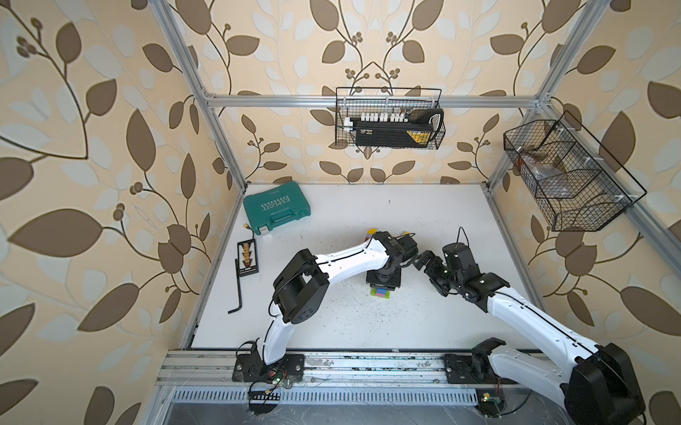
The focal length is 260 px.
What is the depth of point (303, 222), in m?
1.101
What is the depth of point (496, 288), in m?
0.578
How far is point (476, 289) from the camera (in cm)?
59.0
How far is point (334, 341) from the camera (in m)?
0.811
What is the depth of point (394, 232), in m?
1.053
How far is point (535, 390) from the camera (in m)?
0.534
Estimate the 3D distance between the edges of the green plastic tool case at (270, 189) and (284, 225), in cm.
18.0
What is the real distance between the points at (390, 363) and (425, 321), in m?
0.173
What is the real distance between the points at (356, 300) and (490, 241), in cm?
57.9
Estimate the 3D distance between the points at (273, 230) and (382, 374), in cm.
64.7
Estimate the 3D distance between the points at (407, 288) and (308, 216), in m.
0.494
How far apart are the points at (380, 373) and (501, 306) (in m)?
0.412
